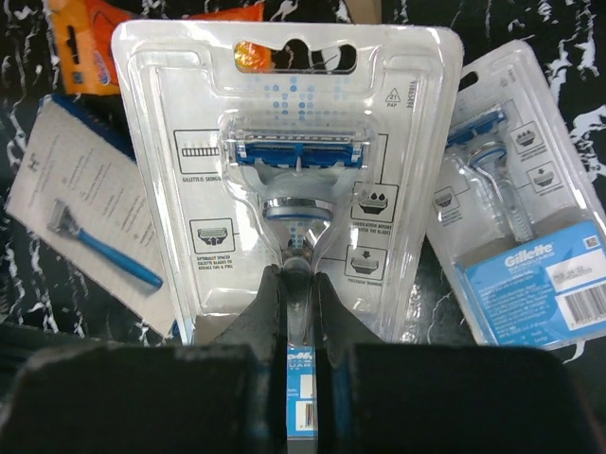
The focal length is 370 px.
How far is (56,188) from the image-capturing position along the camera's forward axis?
304 millimetres

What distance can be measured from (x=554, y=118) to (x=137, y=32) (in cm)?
24.2

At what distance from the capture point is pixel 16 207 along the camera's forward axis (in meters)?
0.321

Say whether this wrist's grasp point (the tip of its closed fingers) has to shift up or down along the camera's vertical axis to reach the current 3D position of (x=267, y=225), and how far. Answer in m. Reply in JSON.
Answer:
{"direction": "up", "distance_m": 0.021}

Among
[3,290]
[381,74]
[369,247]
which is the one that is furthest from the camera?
[3,290]

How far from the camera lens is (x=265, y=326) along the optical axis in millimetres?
88

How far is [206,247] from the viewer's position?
147 mm

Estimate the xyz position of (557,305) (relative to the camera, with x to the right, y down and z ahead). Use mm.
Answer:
(160, 48, 234)

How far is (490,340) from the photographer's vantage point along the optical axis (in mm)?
254

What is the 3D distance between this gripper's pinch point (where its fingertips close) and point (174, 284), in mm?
53

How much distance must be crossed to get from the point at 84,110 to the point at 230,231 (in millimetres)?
245

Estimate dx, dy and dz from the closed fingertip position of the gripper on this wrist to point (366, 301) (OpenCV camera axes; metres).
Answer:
(0.027, 0.011, 0.009)

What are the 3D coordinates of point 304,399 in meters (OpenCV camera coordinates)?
(-0.001, 0.078, 0.172)

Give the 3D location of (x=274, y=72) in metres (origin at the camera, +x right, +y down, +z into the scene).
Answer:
(-0.010, -0.048, 0.112)

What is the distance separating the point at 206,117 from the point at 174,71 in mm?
16

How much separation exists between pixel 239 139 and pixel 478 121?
0.614 feet

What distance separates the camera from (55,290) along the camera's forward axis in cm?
37.3

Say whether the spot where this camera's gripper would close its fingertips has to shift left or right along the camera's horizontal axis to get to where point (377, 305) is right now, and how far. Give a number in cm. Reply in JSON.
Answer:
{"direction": "right", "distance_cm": 3.2}

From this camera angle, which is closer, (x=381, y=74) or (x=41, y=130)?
(x=381, y=74)

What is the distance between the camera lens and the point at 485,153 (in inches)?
9.69

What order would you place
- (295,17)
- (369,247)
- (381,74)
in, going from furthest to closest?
(295,17)
(369,247)
(381,74)

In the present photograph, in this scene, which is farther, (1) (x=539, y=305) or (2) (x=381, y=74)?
(1) (x=539, y=305)

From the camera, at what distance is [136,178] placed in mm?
283

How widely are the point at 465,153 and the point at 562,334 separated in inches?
5.26

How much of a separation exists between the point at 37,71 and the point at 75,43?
8.3 cm

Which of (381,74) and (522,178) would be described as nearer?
(381,74)

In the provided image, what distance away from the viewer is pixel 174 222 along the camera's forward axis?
13.9 cm
